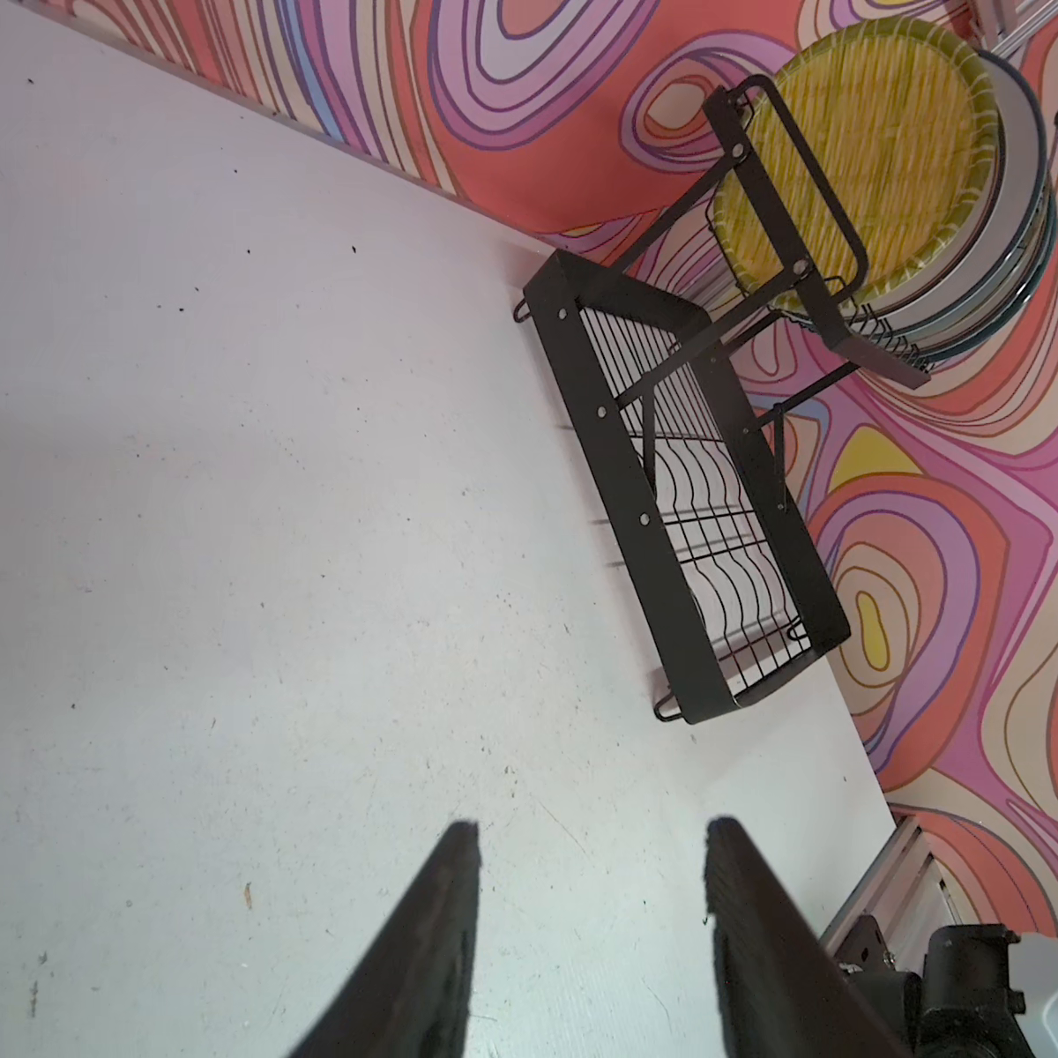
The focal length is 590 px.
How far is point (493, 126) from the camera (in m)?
0.569
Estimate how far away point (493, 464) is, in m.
0.468
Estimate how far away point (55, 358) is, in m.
0.289
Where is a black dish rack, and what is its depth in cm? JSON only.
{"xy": [744, 614], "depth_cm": 60.3}
